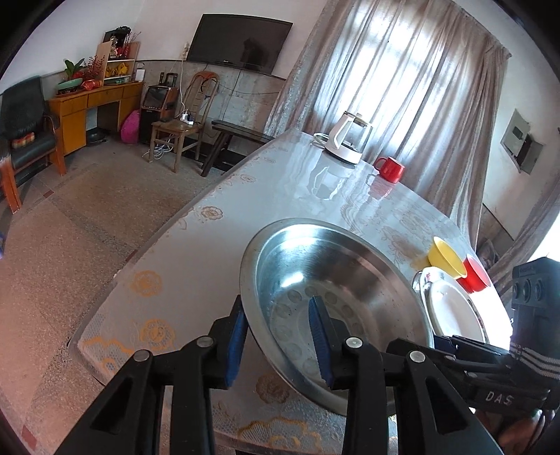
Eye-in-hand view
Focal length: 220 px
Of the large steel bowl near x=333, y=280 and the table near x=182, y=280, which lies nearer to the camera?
The table.
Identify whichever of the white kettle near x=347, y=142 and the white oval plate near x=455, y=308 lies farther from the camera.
The white kettle.
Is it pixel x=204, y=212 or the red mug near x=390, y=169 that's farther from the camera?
The red mug near x=390, y=169.
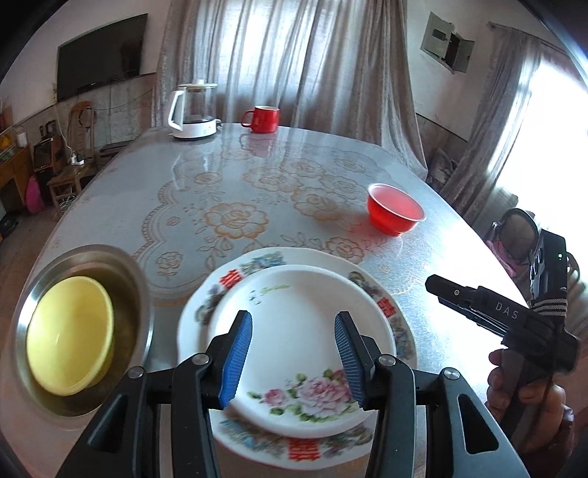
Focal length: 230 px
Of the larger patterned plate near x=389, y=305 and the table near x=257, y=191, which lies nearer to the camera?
The larger patterned plate.
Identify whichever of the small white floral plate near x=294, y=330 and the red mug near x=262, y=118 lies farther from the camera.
The red mug.
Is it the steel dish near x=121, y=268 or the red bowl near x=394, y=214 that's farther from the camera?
The red bowl.
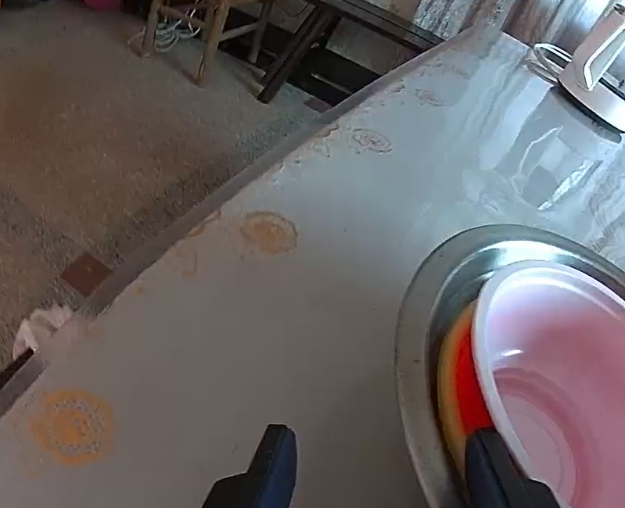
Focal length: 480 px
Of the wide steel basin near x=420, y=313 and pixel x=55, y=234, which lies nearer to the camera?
The wide steel basin near x=420, y=313.
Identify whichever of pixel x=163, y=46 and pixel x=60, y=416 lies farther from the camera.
Pixel x=163, y=46.
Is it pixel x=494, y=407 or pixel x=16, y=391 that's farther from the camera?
Pixel x=16, y=391.
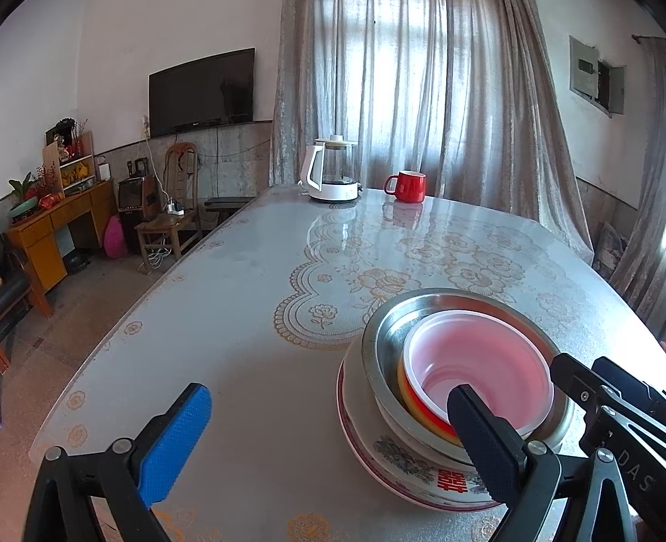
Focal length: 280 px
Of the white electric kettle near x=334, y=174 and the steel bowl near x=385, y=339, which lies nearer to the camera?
The steel bowl.
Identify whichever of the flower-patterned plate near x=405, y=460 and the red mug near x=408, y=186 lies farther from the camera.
The red mug.
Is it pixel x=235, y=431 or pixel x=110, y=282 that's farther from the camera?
Pixel x=110, y=282.
